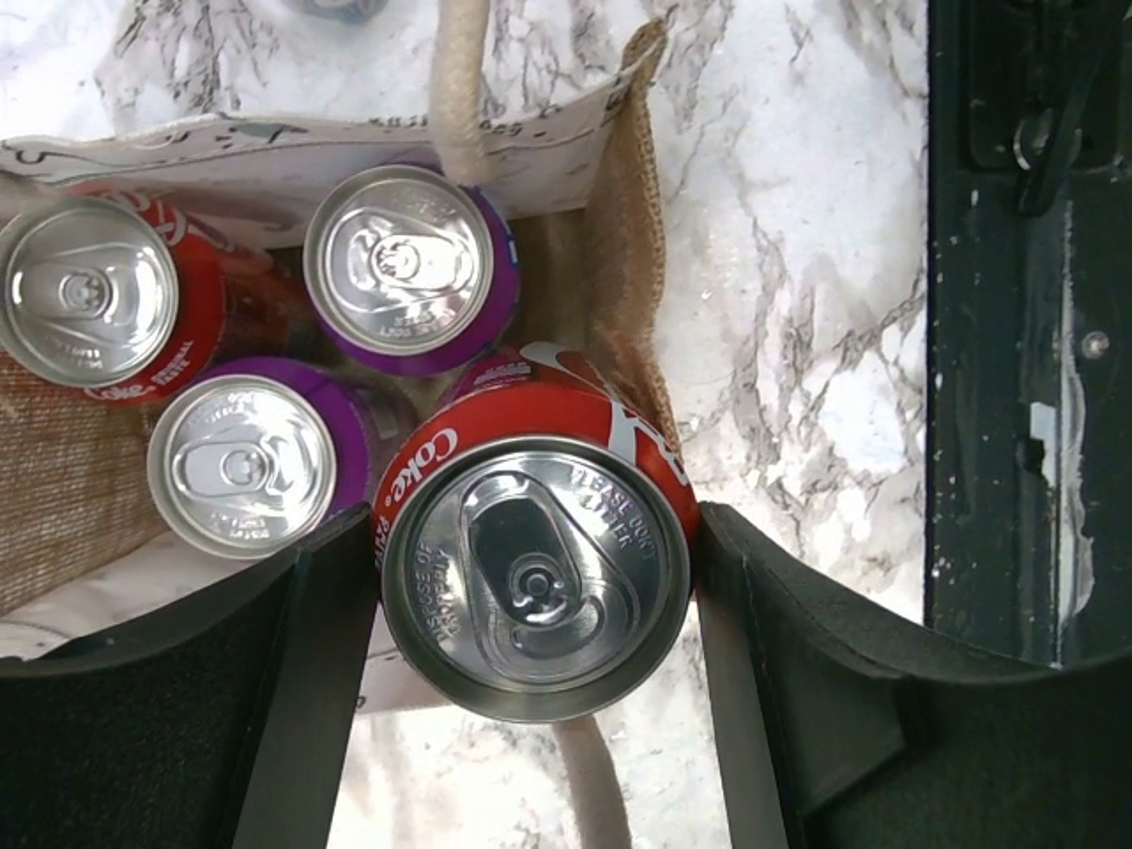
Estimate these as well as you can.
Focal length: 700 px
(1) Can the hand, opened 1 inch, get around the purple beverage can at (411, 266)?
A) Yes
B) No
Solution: B
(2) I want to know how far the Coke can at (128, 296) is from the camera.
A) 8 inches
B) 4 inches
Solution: A
